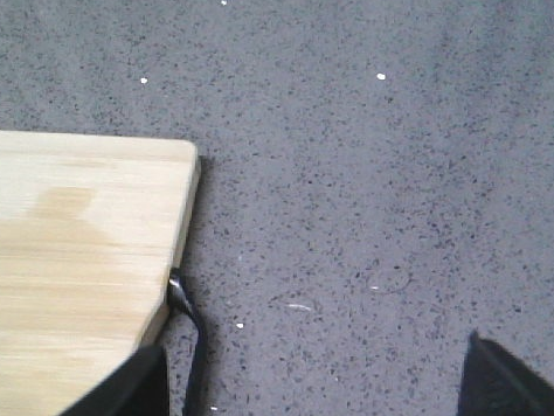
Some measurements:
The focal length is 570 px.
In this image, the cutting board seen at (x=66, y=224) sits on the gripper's left.
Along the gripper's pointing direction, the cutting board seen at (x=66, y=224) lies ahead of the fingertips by 15.8 cm.
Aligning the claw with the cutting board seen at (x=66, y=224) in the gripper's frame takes 12.0 cm to the left and 2.4 cm down.
